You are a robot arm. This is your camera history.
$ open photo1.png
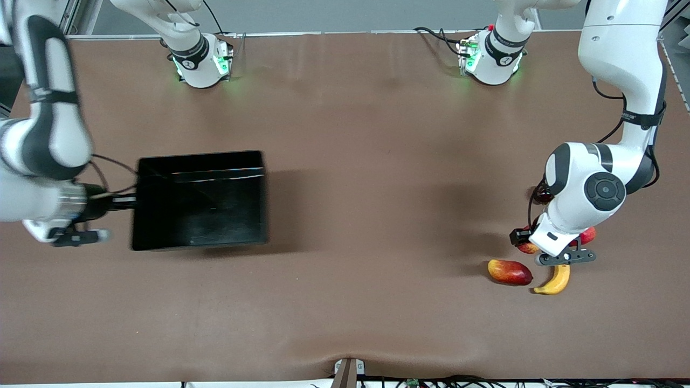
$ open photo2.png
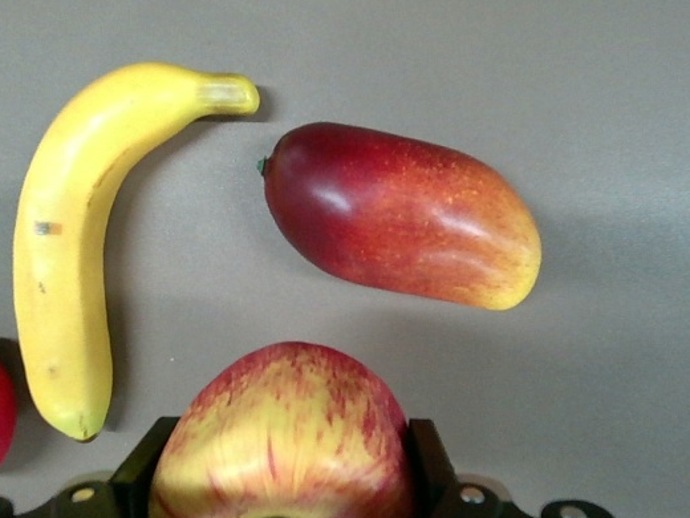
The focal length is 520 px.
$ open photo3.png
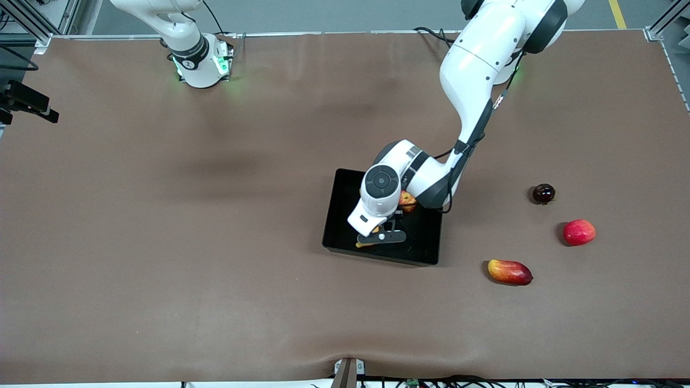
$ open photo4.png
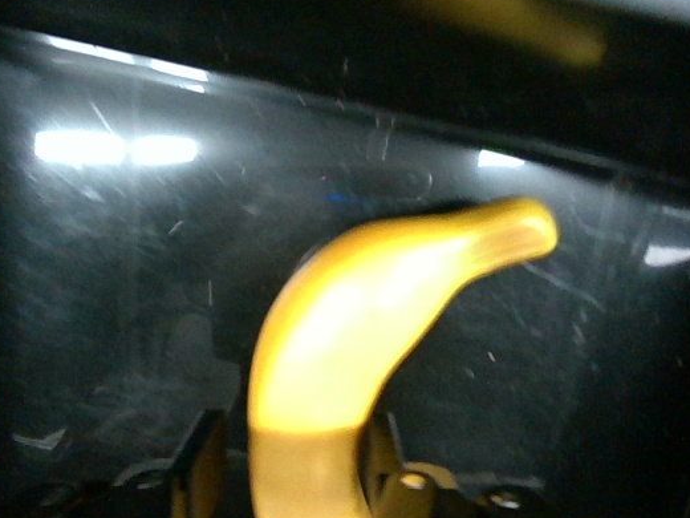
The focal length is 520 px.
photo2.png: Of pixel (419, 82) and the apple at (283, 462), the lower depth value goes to the apple at (283, 462).
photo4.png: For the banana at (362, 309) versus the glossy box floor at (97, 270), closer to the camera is the banana.
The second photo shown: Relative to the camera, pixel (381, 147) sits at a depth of 19.8 cm.
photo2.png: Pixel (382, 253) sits 19.9 cm from the camera.
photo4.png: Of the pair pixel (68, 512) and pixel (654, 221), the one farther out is pixel (654, 221).
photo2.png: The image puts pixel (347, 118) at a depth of 24.7 cm.
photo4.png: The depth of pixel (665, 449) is 17.9 cm.
